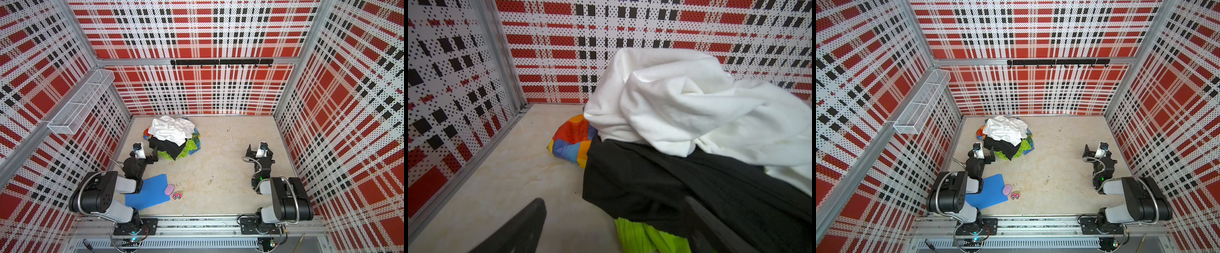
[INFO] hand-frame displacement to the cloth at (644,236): Right: 1.5 inches, down: 3.6 inches, forward: 1.2 inches
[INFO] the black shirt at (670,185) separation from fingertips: 2.5 inches
